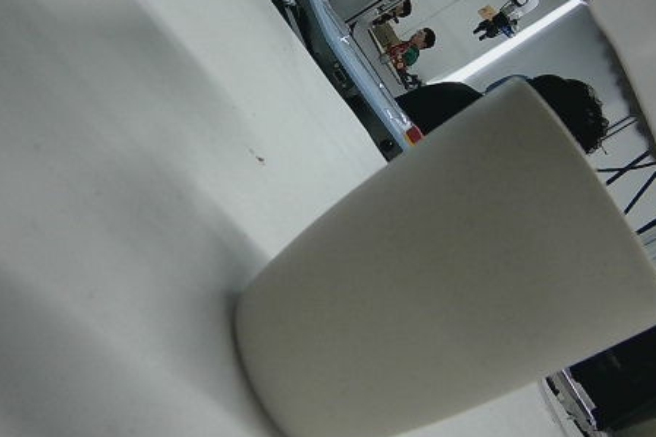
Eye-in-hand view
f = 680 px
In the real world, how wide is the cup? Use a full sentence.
A gripper closing on the cup needs an opening of about 6.4 centimeters.

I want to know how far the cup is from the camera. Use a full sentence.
The camera sees the cup at a depth of 15.8 centimeters.

